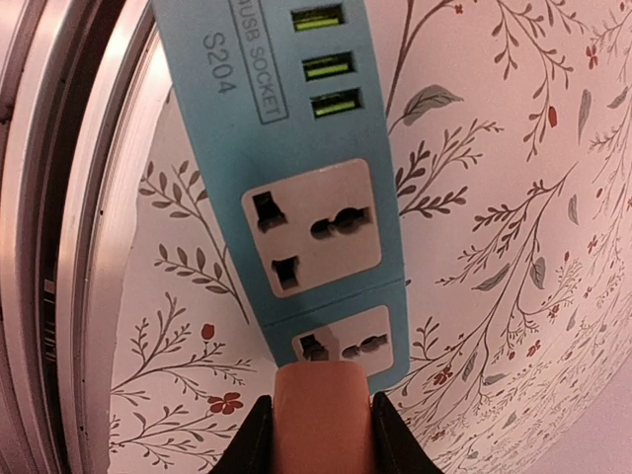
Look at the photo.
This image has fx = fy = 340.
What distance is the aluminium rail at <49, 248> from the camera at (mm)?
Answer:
Roughly 105 mm from the viewpoint.
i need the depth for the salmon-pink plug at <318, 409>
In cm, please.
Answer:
Roughly 7.6 cm from the viewpoint.
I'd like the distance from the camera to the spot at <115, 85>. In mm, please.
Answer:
That's 89 mm.
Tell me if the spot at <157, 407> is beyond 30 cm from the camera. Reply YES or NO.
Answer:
NO
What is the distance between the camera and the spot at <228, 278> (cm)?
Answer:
The spot at <228, 278> sits about 12.3 cm away.
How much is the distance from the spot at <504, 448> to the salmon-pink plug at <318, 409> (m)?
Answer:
About 0.411 m.
